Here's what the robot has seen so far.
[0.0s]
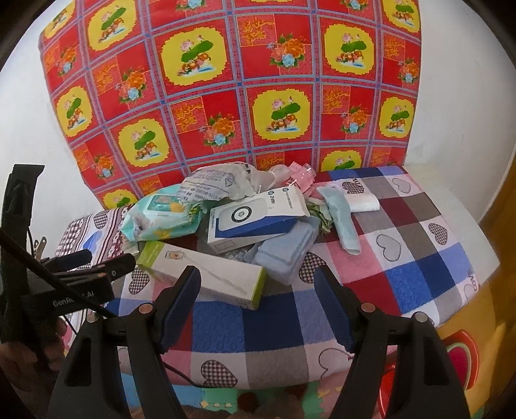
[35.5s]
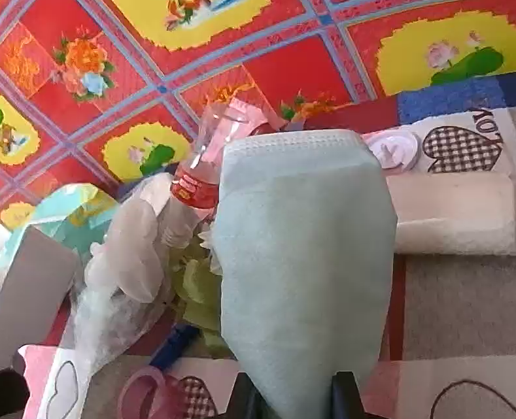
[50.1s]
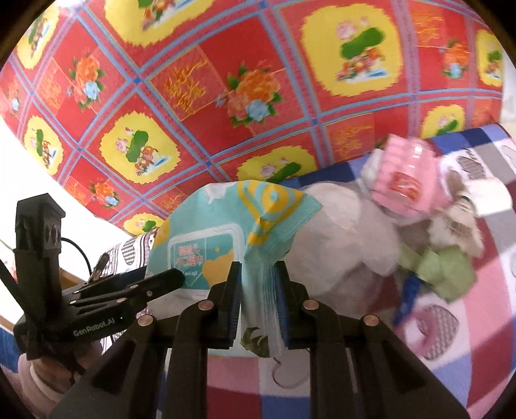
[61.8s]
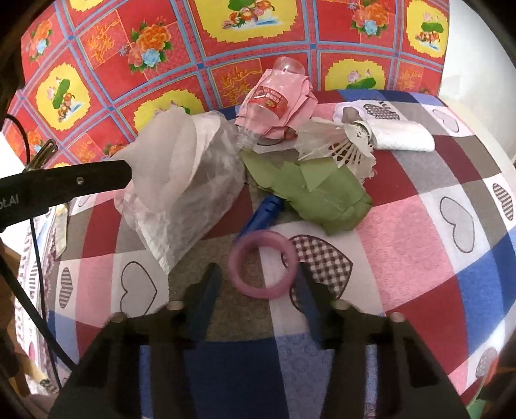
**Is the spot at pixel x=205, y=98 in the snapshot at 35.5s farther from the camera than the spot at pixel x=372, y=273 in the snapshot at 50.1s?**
Yes.

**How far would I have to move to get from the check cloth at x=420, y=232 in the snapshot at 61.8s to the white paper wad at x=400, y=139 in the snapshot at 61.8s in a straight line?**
9.6 cm.

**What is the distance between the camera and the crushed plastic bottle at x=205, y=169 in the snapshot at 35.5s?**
23.4 cm.

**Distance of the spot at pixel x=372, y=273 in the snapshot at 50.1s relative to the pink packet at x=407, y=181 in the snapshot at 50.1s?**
9.0 cm.

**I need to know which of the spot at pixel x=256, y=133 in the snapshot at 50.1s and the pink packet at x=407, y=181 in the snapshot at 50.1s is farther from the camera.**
The spot at pixel x=256, y=133 in the snapshot at 50.1s.

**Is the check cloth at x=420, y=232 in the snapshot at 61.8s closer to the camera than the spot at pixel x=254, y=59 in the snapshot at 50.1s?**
Yes.

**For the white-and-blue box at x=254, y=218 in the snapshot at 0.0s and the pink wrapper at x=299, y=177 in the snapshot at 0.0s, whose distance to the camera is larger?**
The pink wrapper.

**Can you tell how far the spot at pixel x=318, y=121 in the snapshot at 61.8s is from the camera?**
13.2 cm.

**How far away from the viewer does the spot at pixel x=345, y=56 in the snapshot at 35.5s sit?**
27.1 cm.

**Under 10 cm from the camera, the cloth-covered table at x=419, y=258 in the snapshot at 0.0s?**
No.

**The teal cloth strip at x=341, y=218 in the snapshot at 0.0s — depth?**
28.3 cm.

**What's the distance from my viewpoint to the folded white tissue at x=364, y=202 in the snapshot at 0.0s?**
33.9 cm.

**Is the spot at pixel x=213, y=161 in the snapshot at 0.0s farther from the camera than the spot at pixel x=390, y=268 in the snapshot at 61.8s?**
Yes.

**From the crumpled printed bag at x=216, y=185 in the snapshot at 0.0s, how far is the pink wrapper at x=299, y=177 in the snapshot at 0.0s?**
15.1 cm.

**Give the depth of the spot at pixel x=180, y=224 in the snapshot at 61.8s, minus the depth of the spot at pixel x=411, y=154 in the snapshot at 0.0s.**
-27.8 cm.

